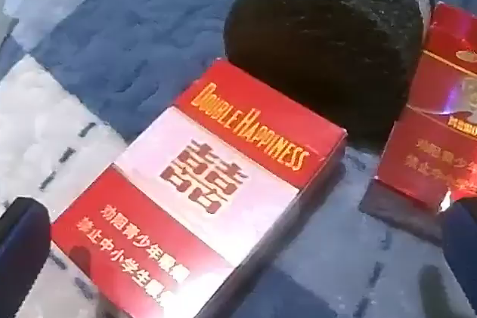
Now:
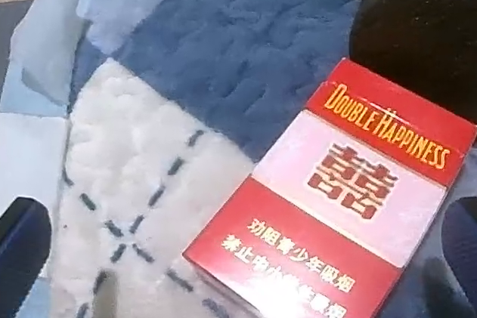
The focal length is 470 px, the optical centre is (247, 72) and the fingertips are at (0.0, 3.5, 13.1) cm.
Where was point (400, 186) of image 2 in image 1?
[249, 184]
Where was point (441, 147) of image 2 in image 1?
[301, 149]
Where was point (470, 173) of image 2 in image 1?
[352, 178]
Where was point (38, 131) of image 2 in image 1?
out of view
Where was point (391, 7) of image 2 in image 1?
[254, 8]
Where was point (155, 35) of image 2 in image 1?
[71, 33]
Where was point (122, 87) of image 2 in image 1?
[33, 81]
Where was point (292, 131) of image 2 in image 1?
[157, 126]
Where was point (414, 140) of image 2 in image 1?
[274, 141]
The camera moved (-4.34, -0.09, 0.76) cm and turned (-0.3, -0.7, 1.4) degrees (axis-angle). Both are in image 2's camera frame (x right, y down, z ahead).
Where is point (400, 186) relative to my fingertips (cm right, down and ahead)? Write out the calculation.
In image 1: (249, 184)
Lens distortion: significant, but it mostly cancels in the depth
Without the rotation = (249, 184) rotated by (0.3, 0.7, -1.4) degrees = (257, 181)
Shift in x = 257 - 400 = -143 px
Pixels from centre = 257 - 247 = 10 px
Depth = (focal length * move right - pixels from centre * move ahead) / shift = (470 * (-4.34) - 10 * 0.76) / (-143) = (-2039.8 - 7.6) / (-143) = -2047.4 / (-143) = 14.3 cm
Right of the camera ~ 5.0 cm
Down from the camera ~ 3.7 cm
From the fingertips = (right, down, depth) - fingertips = (5.0, 3.7, 14.3) - (0.0, 3.5, 13.1) = (5.0, 0.2, 1.2) cm
Between the fingers? maybe
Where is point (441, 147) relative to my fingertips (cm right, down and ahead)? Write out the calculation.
In image 1: (301, 149)
Lens distortion: too large to triangulate
Depth by eye ~ 14.3 cm
Right of the camera ~ 6.4 cm
Down from the camera ~ 2.5 cm
From the fingertips = (right, down, depth) - fingertips = (6.4, 2.5, 14.3) - (0.0, 3.5, 13.1) = (6.4, -1.0, 1.2) cm
Between the fingers? no
